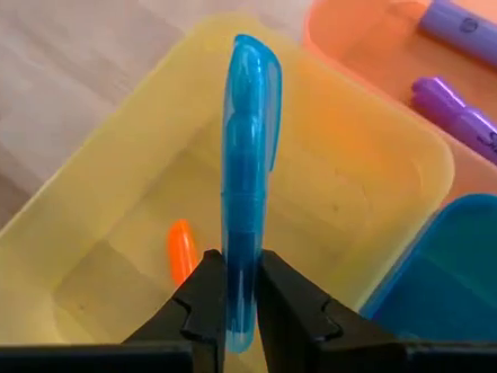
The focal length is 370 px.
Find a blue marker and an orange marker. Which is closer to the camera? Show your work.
Blue marker: at (253, 97), depth ≈ 8.9 cm
Orange marker: at (180, 240), depth ≈ 20.3 cm
Comparison: 8.9 < 20.3
Closer: blue marker
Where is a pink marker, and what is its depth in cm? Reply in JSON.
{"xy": [438, 103], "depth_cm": 19.8}
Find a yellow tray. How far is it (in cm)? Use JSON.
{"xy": [68, 282], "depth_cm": 20.7}
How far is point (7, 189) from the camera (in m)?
0.229
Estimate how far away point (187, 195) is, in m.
0.213
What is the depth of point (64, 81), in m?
0.246
